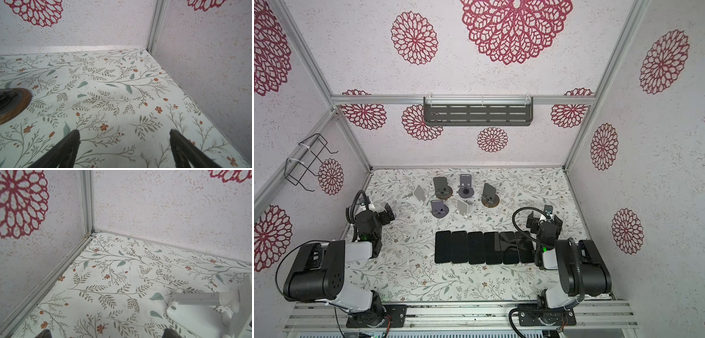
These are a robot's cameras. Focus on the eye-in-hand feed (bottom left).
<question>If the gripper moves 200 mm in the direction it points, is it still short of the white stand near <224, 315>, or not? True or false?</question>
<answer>False</answer>
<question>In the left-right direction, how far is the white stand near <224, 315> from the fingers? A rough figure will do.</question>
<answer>Roughly 20 cm right.</answer>
